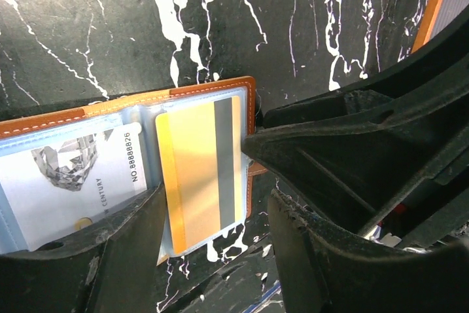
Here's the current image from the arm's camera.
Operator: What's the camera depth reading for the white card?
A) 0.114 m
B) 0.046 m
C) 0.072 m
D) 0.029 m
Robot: A
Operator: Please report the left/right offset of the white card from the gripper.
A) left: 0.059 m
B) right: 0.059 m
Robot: A
